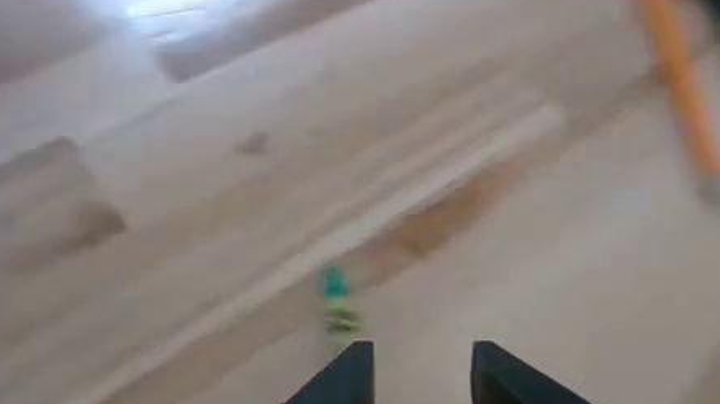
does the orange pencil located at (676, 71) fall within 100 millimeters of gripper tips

No.

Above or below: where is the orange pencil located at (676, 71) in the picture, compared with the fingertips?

Above.

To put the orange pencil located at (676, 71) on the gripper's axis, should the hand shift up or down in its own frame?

Up.

